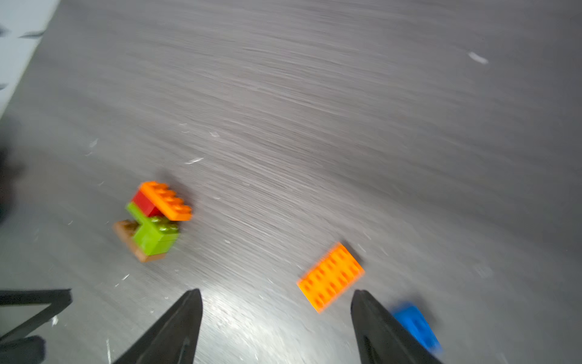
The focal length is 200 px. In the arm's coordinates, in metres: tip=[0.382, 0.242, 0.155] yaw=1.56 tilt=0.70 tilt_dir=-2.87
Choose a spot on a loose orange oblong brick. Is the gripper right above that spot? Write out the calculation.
Loose orange oblong brick: pixel (331, 277)
Where the gripper would land: (313, 258)
Offset right in the image ~ 0.019 m
Offset up in the image ~ -0.015 m
Image right, in the arm's axes = (cos(yaw), sin(yaw)) = (cos(1.56), sin(1.56)) = (0.011, 1.000)
Image up, in the arm's axes = (-sin(yaw), cos(yaw)) = (-1.000, 0.011)
Move = offset right * image right + offset up * image up = 0.019 * (0.011, 1.000) + (-0.015) * (-1.000, 0.011) = (0.015, 0.019) m
New position = tip + move = (0.382, 0.242) + (0.015, 0.019) = (0.397, 0.261) m
Length of the move = sqrt(0.015**2 + 0.019**2) = 0.024 m
Lined up (within 0.02 m)? 0.024 >= 0.02, so no
